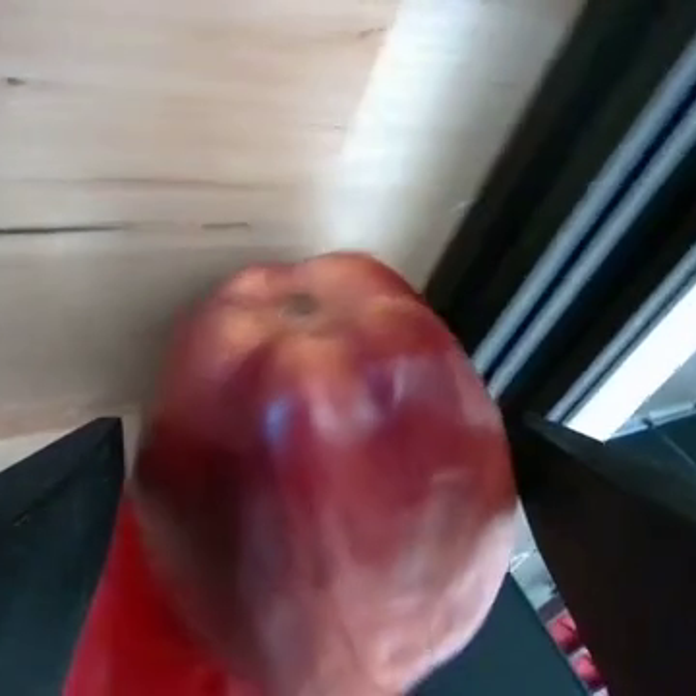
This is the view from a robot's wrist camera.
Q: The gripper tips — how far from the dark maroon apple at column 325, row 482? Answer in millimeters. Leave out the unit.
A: 23
